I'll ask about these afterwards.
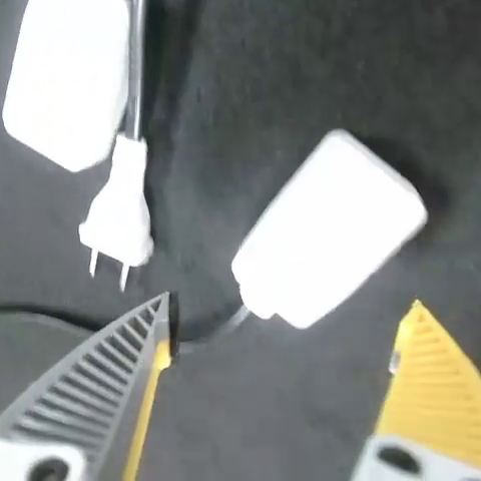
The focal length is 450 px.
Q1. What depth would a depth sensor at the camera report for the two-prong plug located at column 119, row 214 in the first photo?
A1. Looks like 153 mm.

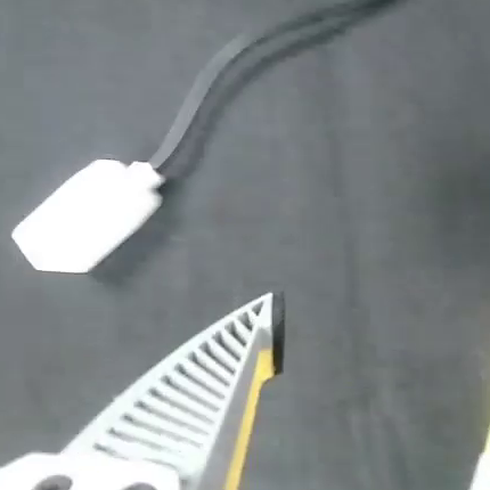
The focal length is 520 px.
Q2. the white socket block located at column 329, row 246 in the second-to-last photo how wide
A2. Probably around 34 mm.

